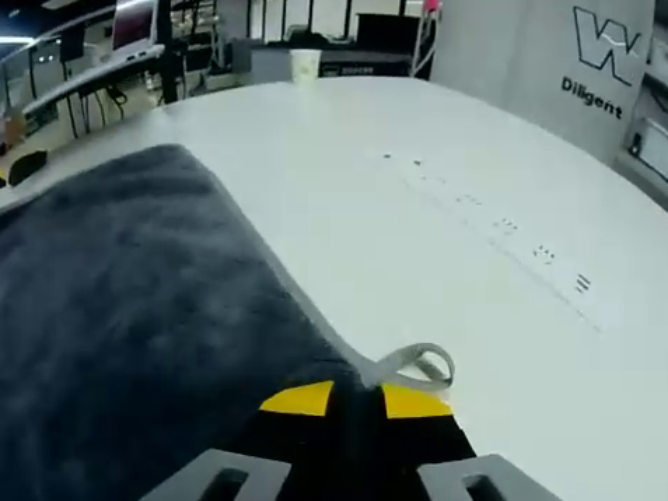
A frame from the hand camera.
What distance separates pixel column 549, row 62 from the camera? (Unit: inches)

about 56.5 in

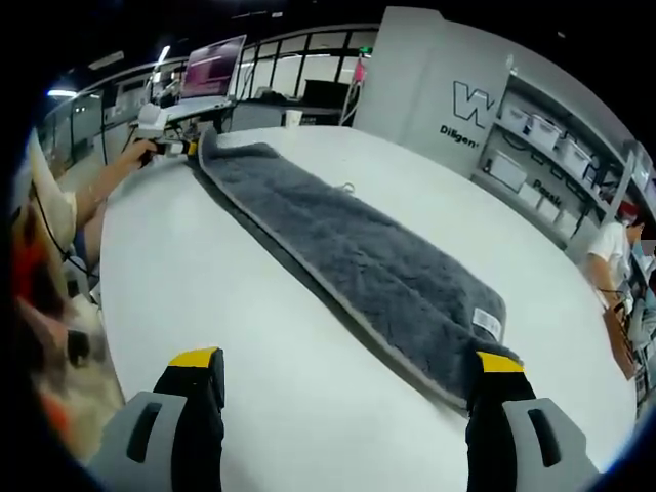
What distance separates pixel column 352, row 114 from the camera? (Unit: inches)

about 95.2 in

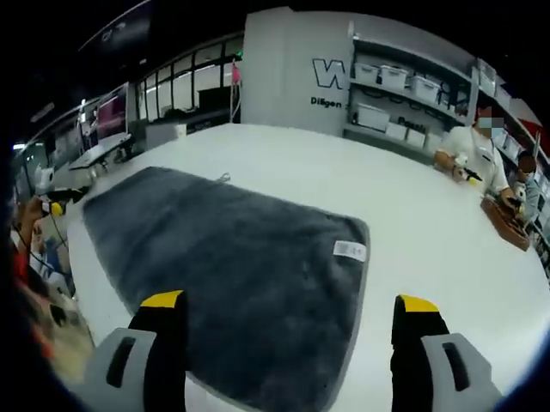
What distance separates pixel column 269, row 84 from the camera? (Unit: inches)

about 88.1 in

